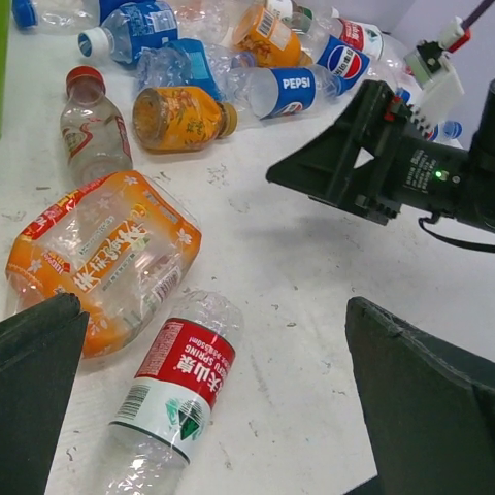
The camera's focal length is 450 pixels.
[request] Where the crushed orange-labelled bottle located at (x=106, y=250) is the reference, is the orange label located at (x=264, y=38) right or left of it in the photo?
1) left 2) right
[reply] 2) right
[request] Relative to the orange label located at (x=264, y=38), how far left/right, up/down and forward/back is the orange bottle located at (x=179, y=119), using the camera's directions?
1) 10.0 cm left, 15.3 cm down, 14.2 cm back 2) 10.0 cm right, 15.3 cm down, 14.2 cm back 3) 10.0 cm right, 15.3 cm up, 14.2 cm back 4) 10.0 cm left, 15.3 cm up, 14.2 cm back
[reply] 1) 10.0 cm left, 15.3 cm down, 14.2 cm back
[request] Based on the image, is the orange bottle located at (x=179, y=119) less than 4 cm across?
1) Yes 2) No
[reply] 2) No
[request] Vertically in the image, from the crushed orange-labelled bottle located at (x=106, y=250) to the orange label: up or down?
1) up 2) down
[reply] 1) up
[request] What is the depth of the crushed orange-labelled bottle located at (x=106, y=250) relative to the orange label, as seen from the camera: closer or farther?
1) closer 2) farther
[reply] 1) closer
